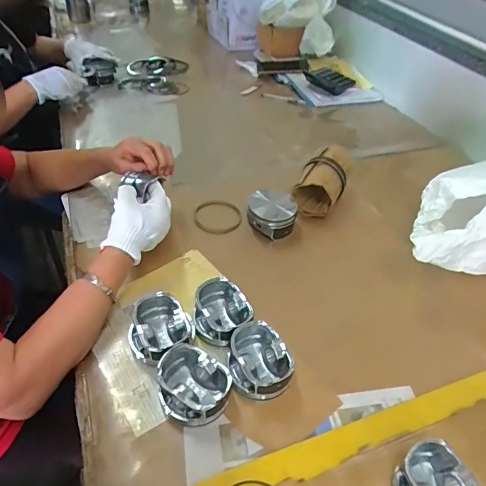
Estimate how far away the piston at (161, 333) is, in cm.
53.8
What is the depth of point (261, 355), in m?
0.492
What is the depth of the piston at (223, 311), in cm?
57.0
